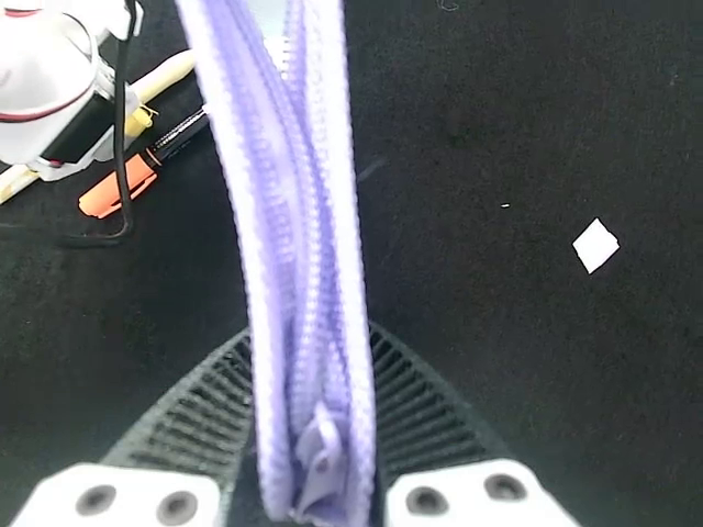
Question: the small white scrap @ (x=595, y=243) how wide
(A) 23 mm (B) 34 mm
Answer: (A) 23 mm

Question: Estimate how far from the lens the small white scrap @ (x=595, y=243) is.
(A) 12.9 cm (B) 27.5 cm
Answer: (B) 27.5 cm

